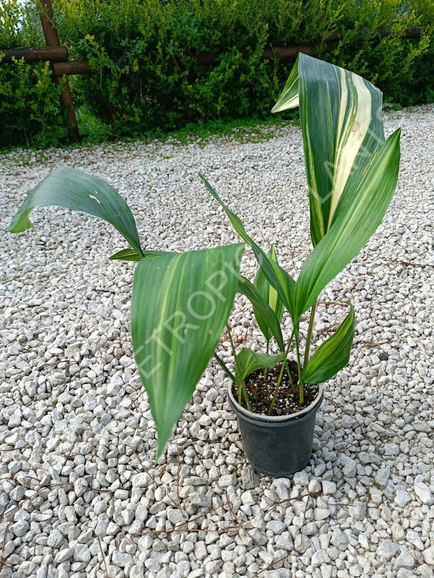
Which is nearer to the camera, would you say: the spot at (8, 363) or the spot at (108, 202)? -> The spot at (108, 202).
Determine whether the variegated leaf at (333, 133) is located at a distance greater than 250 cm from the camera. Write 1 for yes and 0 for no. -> 0
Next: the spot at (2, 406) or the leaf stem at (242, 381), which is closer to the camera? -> The leaf stem at (242, 381).
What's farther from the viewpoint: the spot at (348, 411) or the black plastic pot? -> The spot at (348, 411).
